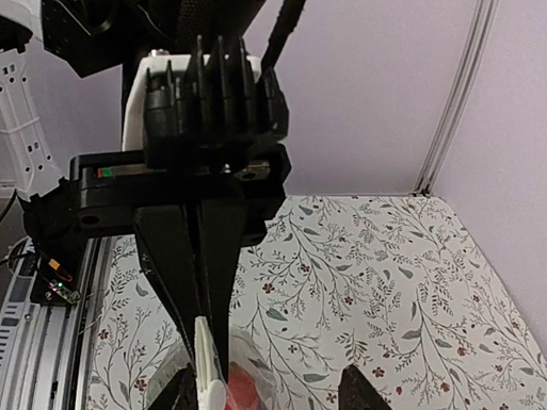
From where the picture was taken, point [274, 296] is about 54 cm away.
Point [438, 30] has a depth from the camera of 61 cm.
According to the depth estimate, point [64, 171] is 68 cm from the camera.
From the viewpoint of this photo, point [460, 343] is 49 cm away.
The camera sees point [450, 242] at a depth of 68 cm.
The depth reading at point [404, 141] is 78 cm.
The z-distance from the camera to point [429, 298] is 56 cm.
